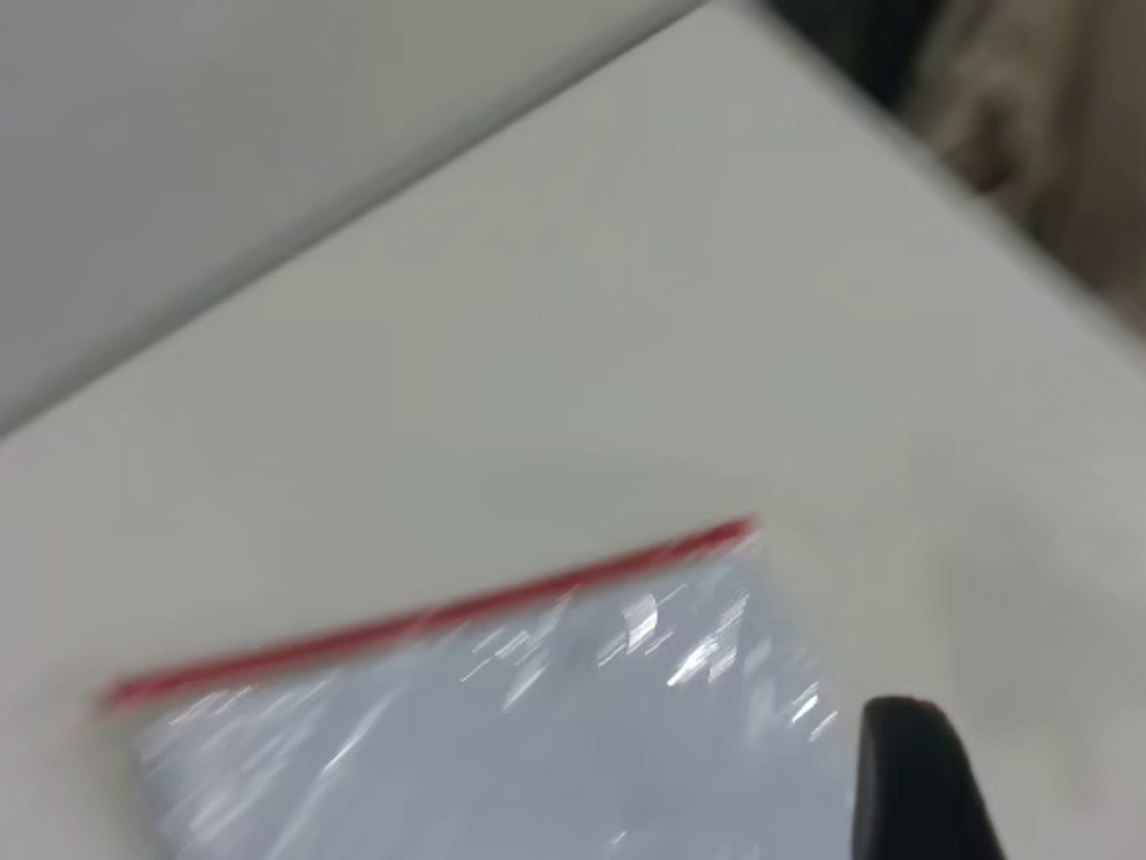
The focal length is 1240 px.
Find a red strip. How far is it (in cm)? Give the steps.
Location: (372, 637)
Endpoints: (106, 702), (748, 535)
Size in the image = √((748 − 106)² + (702 − 535)²) = 663 px
Physical size ≈ 30.0 cm
Depth = focal length × physical size / size in the image = 1240 × 30.0 / 663 = 56.1 cm
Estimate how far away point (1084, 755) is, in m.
0.61
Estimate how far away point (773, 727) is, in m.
0.59
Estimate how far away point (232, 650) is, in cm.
51.5
